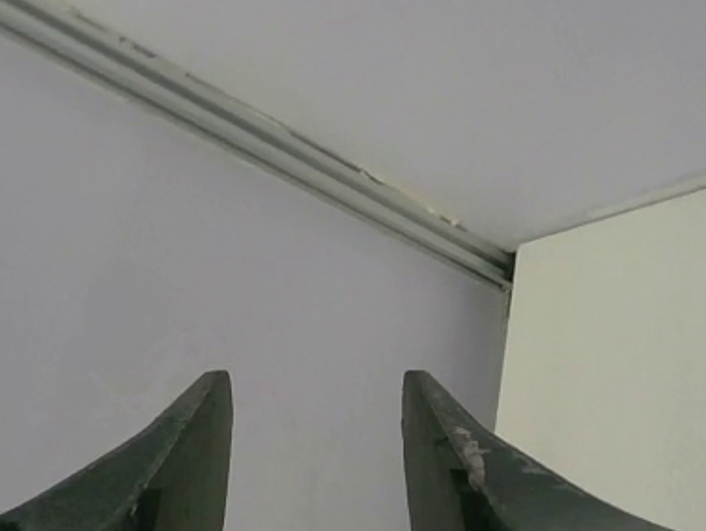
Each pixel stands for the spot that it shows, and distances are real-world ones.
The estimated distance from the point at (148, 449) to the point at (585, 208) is 25.2 in.
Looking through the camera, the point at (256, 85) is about 23.8 in away.
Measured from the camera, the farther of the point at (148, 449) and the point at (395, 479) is the point at (395, 479).
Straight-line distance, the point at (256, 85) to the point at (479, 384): 15.0 in.
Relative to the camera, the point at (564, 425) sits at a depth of 24.9 in.
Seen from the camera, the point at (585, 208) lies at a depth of 27.0 in.
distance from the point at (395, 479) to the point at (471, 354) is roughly 6.4 in
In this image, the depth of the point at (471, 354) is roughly 30.3 in.
